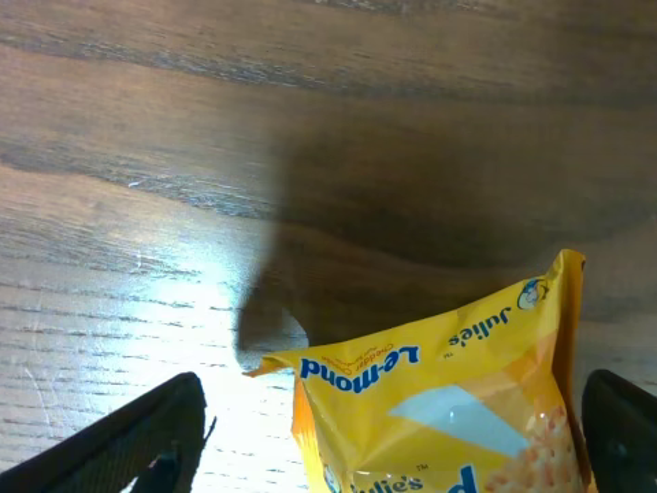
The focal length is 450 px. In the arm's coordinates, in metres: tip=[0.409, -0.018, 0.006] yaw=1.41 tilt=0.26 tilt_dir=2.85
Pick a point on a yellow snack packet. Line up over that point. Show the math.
Yellow snack packet: at (435, 411)
Spot straight below the gripper: (386, 407)
Gap right in the image: about 0.009 m
Gap up in the image: about 0.008 m
Image right, in the arm's axes = (cos(yaw), sin(yaw)) = (cos(1.41), sin(1.41)) = (0.160, 0.987)
Image up, in the arm's axes = (-sin(yaw), cos(yaw)) = (-0.987, 0.160)
Move = gap right * image right + gap up * image up = 0.009 * (0.160, 0.987) + 0.008 * (-0.987, 0.160) = (-0.006, 0.010) m
Target = tip + move = (0.409, -0.018) + (-0.006, 0.010) = (0.403, -0.008) m
Length of the move = sqrt((-0.006)^2 + 0.010^2) = 0.012 m
Lined up before the move (within 0.02 m)? 0.012 < 0.02, so yes
